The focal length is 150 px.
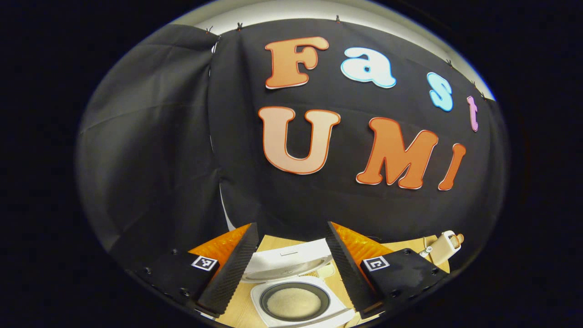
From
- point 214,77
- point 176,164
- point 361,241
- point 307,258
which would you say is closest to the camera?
point 361,241

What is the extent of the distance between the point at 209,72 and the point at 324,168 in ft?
2.602

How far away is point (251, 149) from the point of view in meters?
0.661

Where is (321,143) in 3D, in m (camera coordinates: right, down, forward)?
(0.114, -0.097, 0.558)

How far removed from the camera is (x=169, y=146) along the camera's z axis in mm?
413

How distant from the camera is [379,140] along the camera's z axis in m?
0.493

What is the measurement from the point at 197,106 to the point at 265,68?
0.365m

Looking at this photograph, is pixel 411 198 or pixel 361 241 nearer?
pixel 361 241

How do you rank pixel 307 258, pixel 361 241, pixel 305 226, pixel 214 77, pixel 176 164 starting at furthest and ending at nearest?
pixel 305 226
pixel 214 77
pixel 176 164
pixel 307 258
pixel 361 241

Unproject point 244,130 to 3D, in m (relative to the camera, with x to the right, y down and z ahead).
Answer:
(-0.220, -0.182, 0.626)

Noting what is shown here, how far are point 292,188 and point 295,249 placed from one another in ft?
1.532

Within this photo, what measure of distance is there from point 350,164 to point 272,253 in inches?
18.91

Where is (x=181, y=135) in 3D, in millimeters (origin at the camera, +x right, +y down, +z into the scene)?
(-466, -140, 466)

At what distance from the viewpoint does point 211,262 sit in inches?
2.41

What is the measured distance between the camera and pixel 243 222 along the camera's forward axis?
0.841m

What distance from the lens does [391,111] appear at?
0.442 m

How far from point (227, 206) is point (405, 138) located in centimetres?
101.3

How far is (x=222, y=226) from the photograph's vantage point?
0.765 metres

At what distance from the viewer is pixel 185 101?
44.0cm

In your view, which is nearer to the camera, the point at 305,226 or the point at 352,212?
the point at 352,212

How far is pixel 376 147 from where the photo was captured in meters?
0.506

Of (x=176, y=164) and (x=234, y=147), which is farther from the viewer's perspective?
(x=234, y=147)

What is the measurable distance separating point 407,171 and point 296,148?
0.519m
